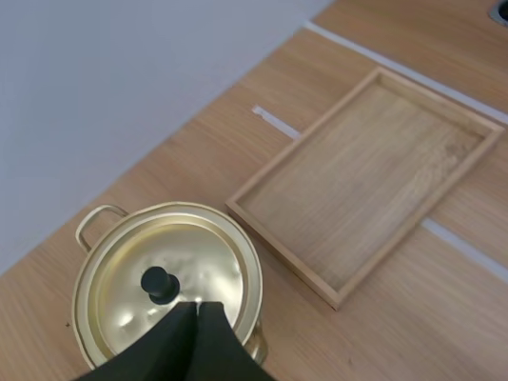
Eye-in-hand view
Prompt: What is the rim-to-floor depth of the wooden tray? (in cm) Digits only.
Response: 1.6

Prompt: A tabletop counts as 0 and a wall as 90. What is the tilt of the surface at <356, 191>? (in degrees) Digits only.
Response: 0

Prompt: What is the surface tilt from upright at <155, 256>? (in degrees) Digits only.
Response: 80

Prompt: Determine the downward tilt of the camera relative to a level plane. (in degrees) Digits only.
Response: 57

